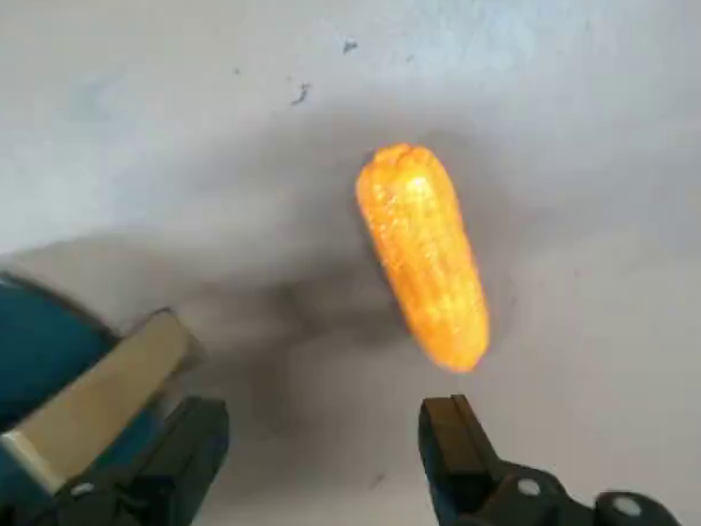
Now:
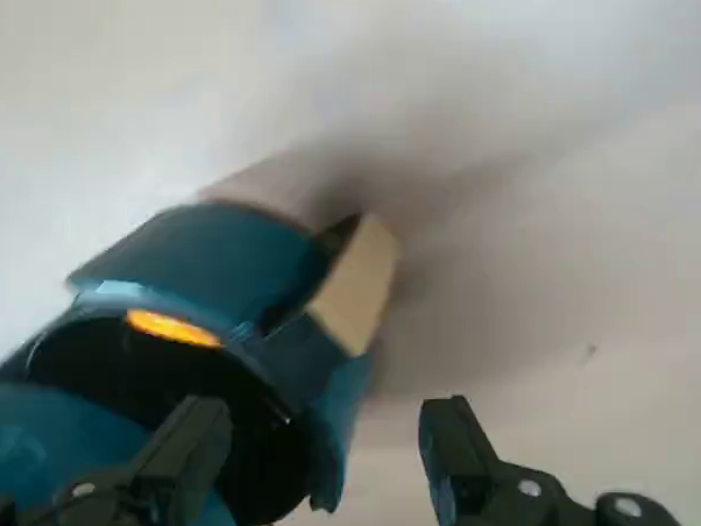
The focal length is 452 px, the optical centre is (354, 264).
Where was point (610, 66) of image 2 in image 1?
hidden
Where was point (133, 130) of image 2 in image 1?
out of view
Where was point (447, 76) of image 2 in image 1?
[249, 200]
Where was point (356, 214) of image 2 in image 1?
[155, 313]
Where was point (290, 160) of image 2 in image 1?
[91, 248]
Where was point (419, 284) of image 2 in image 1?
[215, 392]
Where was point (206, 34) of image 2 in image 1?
[12, 109]
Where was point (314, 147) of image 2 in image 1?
[117, 240]
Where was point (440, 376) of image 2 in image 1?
[233, 488]
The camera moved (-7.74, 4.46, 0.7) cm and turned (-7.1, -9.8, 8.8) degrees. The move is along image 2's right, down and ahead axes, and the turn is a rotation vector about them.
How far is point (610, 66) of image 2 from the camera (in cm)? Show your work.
Match in image 1: hidden, so can't triangulate
Depth ~ 23.9 cm
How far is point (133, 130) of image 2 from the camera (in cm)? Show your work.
Match in image 1: out of view, so can't triangulate
Depth ~ 31.5 cm
